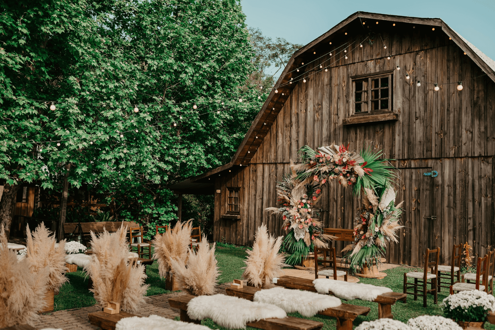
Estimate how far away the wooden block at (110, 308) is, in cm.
376.4
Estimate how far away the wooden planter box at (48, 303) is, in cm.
529.7
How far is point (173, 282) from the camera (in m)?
6.71
